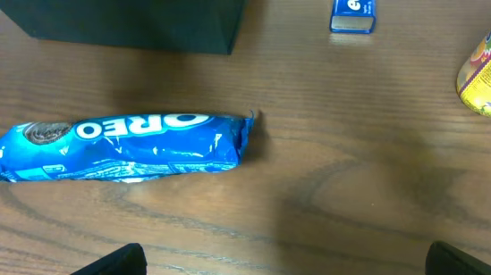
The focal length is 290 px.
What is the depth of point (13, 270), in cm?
19.9
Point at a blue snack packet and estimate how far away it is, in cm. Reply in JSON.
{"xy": [128, 148], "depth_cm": 18.3}
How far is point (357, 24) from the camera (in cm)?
25.7
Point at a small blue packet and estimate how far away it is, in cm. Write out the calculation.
Location: (352, 18)
Edges: (331, 16), (375, 16)
Apparent size = 375 − 331 = 44 px
Physical size ≈ 3.7 cm
Distance from the camera = focal length × physical size / apparent size = 290 × 3.7 / 44 = 24.4 cm
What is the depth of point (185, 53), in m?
0.265
